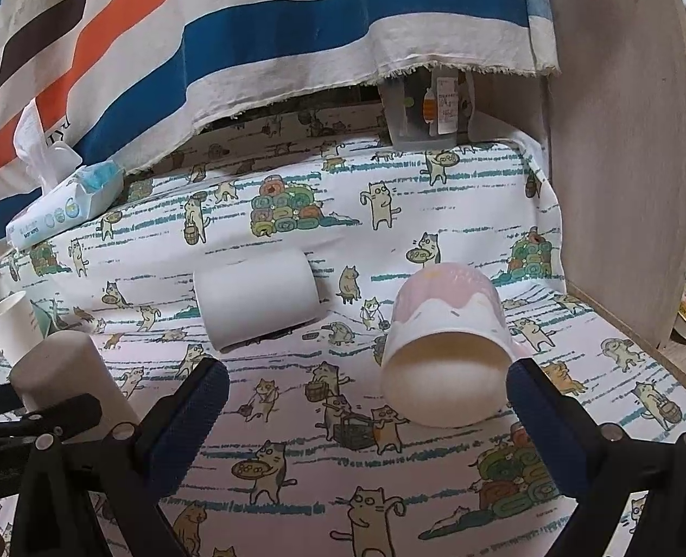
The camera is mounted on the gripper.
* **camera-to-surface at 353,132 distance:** 43 cm.
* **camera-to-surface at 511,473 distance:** 15 cm.
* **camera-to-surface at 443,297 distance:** 19 cm.
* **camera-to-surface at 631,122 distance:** 18 cm.
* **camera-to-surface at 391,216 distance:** 34 cm.
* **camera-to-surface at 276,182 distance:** 32 cm.
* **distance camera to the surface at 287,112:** 44 cm.
